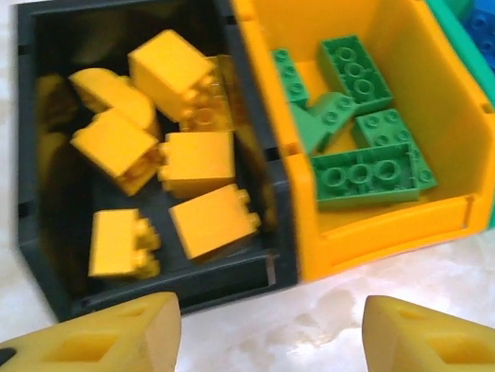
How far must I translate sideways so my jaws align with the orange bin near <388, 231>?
Around 64 mm right.

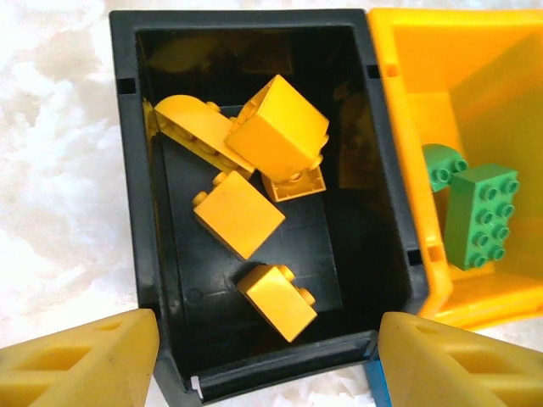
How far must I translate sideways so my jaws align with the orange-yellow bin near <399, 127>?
Around 61 mm right.

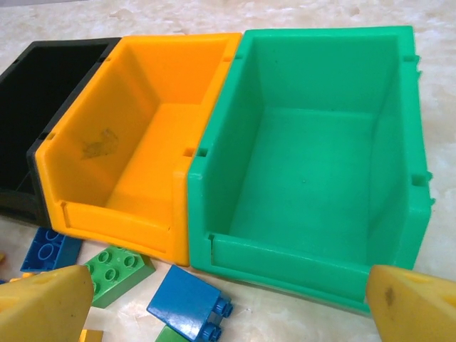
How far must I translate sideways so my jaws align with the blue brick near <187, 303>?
Around 26 mm left.

